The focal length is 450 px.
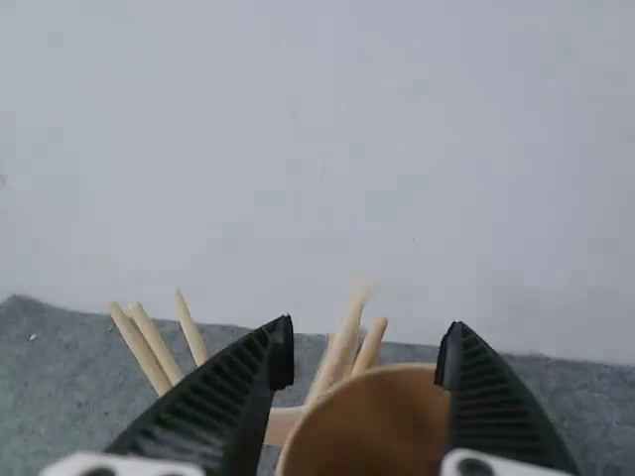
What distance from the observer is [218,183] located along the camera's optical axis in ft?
1.312

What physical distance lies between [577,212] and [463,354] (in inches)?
10.02

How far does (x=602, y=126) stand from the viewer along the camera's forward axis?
275 mm

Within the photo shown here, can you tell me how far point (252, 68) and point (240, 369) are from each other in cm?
27.9

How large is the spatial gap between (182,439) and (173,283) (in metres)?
0.436

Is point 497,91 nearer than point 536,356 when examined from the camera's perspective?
Yes

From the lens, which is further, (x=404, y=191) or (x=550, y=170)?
(x=404, y=191)

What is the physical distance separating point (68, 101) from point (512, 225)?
0.395 metres

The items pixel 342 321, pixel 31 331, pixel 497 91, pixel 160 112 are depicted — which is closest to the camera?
pixel 497 91

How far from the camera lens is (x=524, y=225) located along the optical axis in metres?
0.330

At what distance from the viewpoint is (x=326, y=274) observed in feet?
1.365

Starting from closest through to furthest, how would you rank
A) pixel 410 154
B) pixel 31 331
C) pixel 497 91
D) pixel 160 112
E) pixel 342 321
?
pixel 497 91 < pixel 410 154 < pixel 160 112 < pixel 342 321 < pixel 31 331

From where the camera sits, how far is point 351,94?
316 mm

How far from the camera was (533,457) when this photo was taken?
76 mm

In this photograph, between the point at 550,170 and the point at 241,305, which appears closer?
the point at 550,170

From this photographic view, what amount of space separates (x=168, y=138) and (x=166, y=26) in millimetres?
92

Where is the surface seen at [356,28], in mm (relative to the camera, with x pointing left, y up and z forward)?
(-19, 136, 290)

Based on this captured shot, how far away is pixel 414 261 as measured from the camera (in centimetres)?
37.9

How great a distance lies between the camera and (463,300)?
38.7 cm

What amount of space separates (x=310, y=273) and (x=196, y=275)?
0.132 meters

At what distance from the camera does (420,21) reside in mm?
275

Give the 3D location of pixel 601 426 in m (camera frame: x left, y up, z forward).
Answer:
(-0.203, -0.140, 0.332)

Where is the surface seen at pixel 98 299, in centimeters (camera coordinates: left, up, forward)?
(28.4, -7.5, 55.6)
